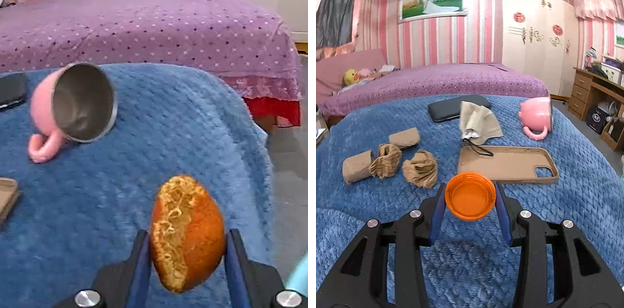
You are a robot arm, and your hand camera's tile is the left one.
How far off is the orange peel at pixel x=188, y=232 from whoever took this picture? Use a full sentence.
The orange peel at pixel x=188, y=232 sits 10.8 cm from the camera.

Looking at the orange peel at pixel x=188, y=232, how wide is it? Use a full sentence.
To grasp the orange peel at pixel x=188, y=232, the gripper must open about 2.7 cm.

